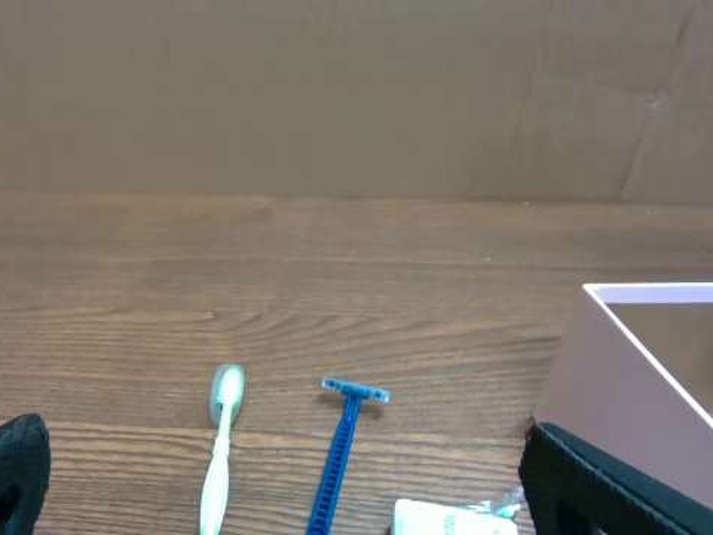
1. After a horizontal flip of the picture, would the blue razor seen at (x=358, y=393) sit further to the right or left than the toothbrush handle seen at (x=217, y=476)? Answer in JSON.
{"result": "left"}
2. Seen from the camera, to align the gripper with the blue razor seen at (x=358, y=393), should I move the blue razor seen at (x=358, y=393) left or right? Answer in JSON.
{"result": "left"}
3. Counting pixel rows from the top of the image, which of the toothbrush handle seen at (x=217, y=476) or the blue razor seen at (x=358, y=393) has the higher row index? Answer in JSON.
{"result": "the toothbrush handle"}
4. If you cropped rows off the top of the photo one at a time, which of the toothbrush handle seen at (x=217, y=476) or the blue razor seen at (x=358, y=393) would disappear first? Answer in JSON.
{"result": "the blue razor"}
